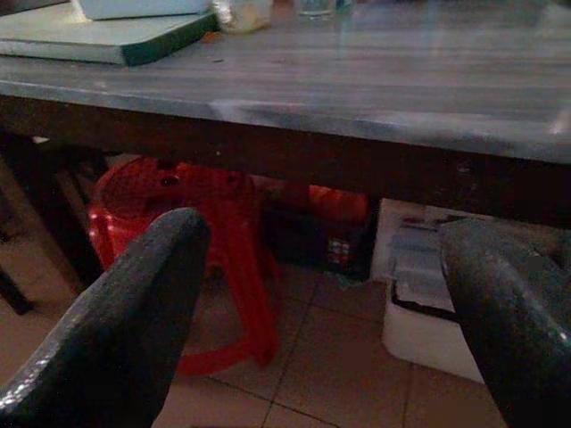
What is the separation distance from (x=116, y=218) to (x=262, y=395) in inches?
20.67

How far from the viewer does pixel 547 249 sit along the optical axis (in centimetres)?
72.5

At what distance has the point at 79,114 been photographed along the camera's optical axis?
37.4 cm

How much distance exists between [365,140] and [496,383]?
8.57 inches

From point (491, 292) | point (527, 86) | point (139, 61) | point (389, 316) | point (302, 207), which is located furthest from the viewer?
point (302, 207)

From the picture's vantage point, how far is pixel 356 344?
2.957 ft

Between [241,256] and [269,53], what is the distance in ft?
1.275

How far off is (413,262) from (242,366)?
1.584ft

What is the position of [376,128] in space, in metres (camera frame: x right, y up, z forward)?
(0.067, 0.059, 0.261)

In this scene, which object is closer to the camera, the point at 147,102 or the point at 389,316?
the point at 147,102

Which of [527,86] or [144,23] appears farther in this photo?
[144,23]

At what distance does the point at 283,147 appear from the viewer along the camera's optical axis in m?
0.307

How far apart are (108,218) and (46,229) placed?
15.5 cm

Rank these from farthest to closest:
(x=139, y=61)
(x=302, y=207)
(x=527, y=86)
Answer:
(x=302, y=207) > (x=139, y=61) > (x=527, y=86)

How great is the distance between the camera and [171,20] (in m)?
0.479

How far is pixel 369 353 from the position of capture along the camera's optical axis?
34.73 inches

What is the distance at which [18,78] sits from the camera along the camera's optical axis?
0.396 m

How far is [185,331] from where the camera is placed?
8.3cm

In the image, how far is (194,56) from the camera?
415 millimetres

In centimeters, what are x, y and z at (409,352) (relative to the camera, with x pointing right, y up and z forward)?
(29.3, -33.1, 84.3)

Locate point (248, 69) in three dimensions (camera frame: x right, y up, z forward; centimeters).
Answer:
(-3.6, 14.1, 36.2)

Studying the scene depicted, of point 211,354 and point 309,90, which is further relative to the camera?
point 211,354

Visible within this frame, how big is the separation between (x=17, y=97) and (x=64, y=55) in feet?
0.248
